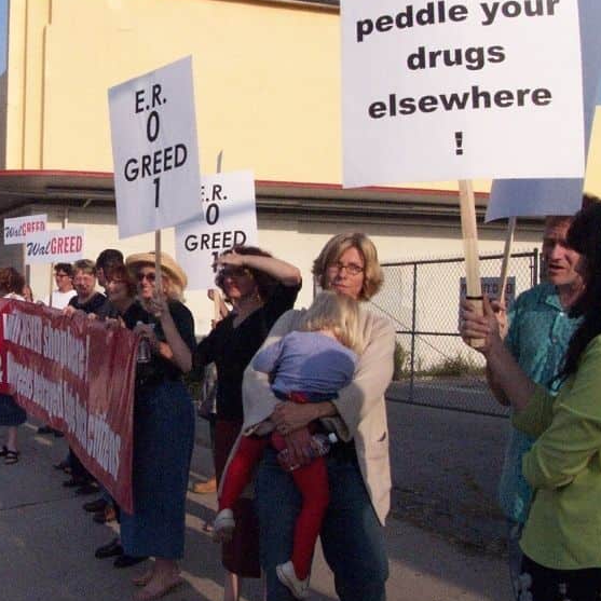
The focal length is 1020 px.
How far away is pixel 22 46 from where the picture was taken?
63.9 feet

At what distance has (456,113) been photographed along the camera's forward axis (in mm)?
3356

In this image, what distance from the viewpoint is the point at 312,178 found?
69.0 feet

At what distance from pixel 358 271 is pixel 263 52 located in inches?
680

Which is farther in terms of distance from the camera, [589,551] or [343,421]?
[343,421]

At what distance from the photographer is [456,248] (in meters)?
22.6

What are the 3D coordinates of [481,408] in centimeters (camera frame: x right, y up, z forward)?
(247, -147, 1391)

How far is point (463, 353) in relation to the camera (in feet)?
66.4

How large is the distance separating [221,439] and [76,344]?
103 inches

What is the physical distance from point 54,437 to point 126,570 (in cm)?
543

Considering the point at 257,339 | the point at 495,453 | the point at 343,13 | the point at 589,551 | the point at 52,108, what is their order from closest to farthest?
the point at 589,551, the point at 343,13, the point at 257,339, the point at 495,453, the point at 52,108

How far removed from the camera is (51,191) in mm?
18384

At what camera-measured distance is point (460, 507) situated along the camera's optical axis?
25.4 feet

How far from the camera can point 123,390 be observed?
5.94 meters

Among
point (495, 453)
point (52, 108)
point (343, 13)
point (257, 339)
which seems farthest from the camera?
point (52, 108)

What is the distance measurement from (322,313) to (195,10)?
1751 centimetres

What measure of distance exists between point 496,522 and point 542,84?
15.1 feet

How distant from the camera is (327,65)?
69.6 ft

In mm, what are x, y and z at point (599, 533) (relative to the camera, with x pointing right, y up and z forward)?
(786, -613, 2703)

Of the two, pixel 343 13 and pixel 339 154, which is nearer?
pixel 343 13

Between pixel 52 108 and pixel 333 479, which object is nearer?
pixel 333 479

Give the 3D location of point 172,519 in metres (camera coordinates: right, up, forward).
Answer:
(-0.72, -1.22, 5.70)

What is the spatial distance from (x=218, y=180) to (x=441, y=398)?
738 centimetres
